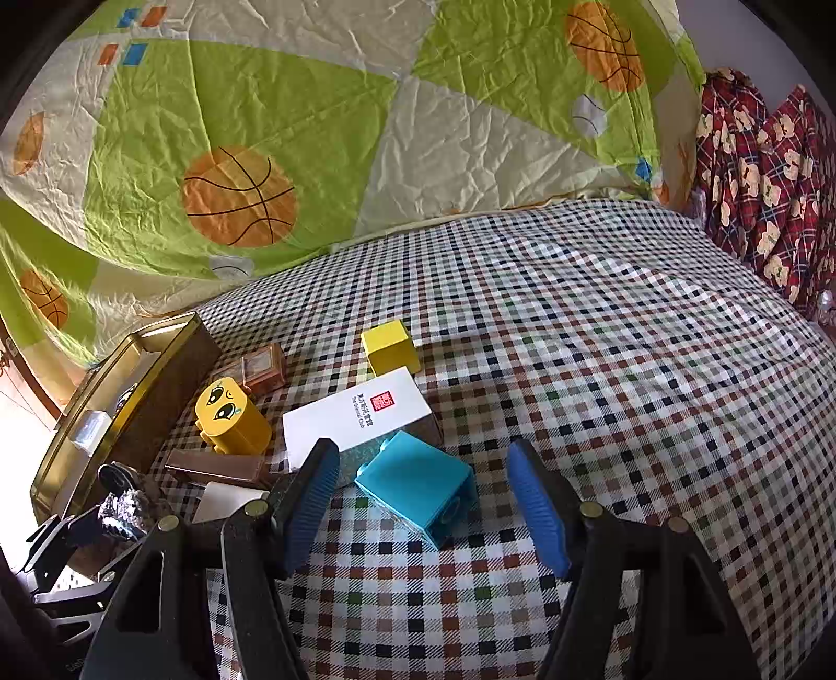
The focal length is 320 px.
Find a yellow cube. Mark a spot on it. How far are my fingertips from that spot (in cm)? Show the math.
Where the fingertips would meet: at (424, 448), depth ≈ 12.9 cm
Yellow cube: at (390, 346), depth ≈ 19.1 cm
Ahead = object depth - fingertip depth = 19.1 - 12.9 = 6.2 cm
Right of the fingertips ≈ -2.0 cm
Down from the fingertips ≈ -4.5 cm
Total distance = sqrt(ahead^2 + right^2 + down^2) = sqrt(6.2^2 + (-2.0)^2 + (-4.5)^2) = 7.9 cm
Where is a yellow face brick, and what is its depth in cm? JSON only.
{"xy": [230, 414], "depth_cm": 17.0}
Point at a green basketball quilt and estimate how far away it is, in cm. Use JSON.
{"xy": [314, 131], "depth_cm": 29.0}
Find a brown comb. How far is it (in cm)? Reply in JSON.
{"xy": [220, 466], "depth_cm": 15.0}
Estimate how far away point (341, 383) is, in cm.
21.7
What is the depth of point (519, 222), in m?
0.362
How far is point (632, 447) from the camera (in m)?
0.133
